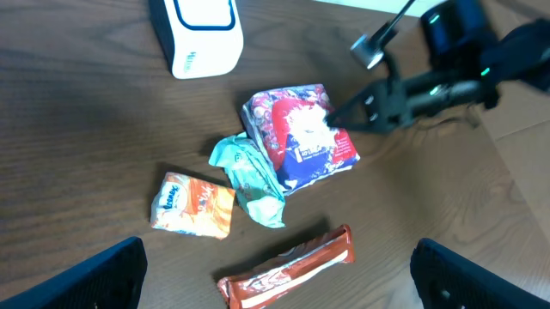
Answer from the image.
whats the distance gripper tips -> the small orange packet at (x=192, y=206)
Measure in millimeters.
192 mm

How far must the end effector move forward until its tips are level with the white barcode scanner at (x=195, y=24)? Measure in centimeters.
27 cm

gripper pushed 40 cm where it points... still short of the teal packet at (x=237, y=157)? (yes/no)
No

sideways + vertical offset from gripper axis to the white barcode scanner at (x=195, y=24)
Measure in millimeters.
90 mm to the left, 67 mm up

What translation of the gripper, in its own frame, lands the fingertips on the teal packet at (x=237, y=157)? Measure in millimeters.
42 mm to the left, 62 mm down, 196 mm forward

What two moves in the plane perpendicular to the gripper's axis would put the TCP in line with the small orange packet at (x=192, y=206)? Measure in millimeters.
81 mm to the left, 90 mm down

